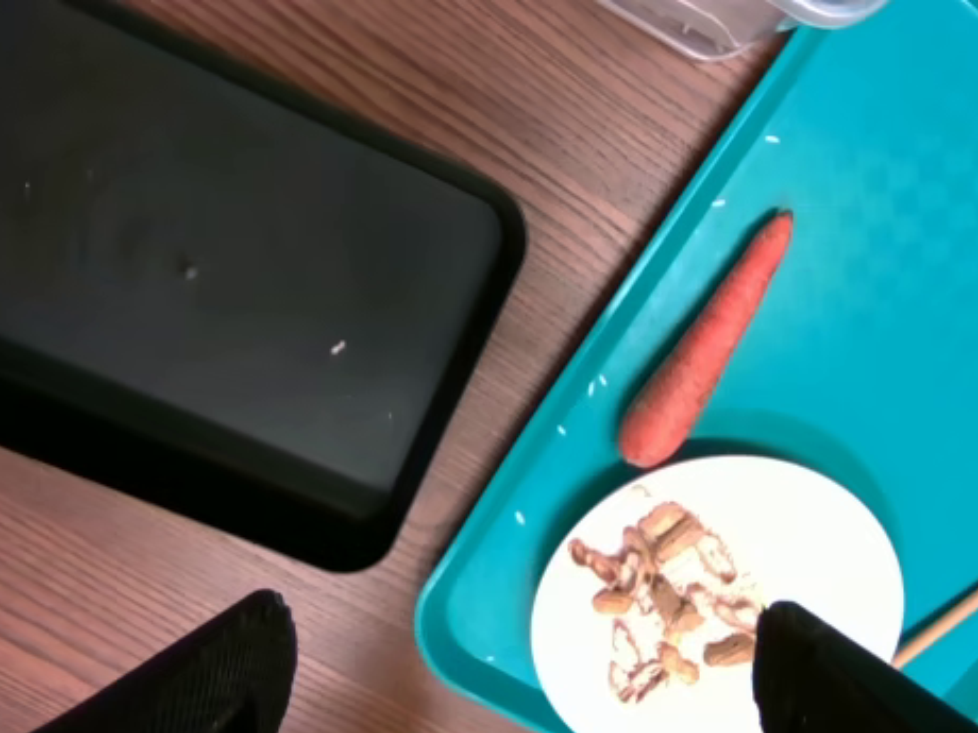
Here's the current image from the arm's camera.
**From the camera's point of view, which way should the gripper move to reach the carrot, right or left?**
right

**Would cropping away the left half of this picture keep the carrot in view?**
yes

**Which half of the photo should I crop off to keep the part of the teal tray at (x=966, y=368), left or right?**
left

